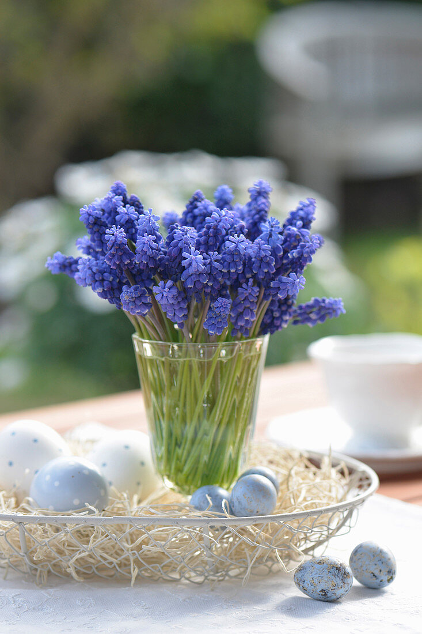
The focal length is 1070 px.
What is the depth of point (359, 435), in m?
0.785
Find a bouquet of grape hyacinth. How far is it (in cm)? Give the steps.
Position in the image: (198, 308)
Edges: (190, 198), (211, 482)
Span in pixels = √((211 − 190)² + (482 − 198)²) = 285 px
Actual span ≈ 16.3 cm
Distance = focal length × actual span ÷ span in pixels = 1070 × 16.3 ÷ 285 = 61.2 cm
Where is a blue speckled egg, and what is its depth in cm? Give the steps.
Position in the image: (69, 485)
Edges: (31, 486), (106, 485)
Span in pixels = √((106 − 31)² + (486 − 485)²) = 75 px
Actual span ≈ 4.3 cm
Distance = focal length × actual span ÷ span in pixels = 1070 × 4.3 ÷ 75 = 61.3 cm
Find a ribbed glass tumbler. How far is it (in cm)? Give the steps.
Position in the image: (200, 407)
Edges: (192, 492), (203, 343)
Span in pixels = √((203 − 192)² + (492 − 343)²) = 149 px
Actual span ≈ 8.7 cm
Distance = focal length × actual span ÷ span in pixels = 1070 × 8.7 ÷ 149 = 62.5 cm
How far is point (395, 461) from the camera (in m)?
0.742
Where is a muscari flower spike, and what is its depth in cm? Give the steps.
Position in the image: (257, 208)
Edges: (250, 239), (262, 181)
Span in pixels = √((262 − 250)² + (239 − 181)²) = 59 px
Actual span ≈ 3.6 cm
Distance = focal length × actual span ÷ span in pixels = 1070 × 3.6 ÷ 59 = 65.3 cm
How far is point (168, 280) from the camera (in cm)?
59.7
